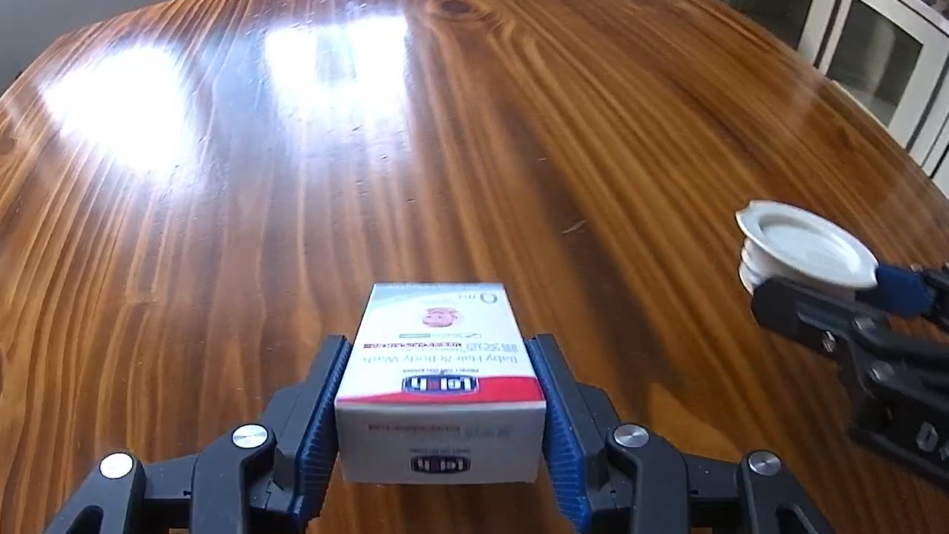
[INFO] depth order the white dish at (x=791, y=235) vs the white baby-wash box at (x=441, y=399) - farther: white dish
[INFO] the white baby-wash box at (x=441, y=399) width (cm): 4.5
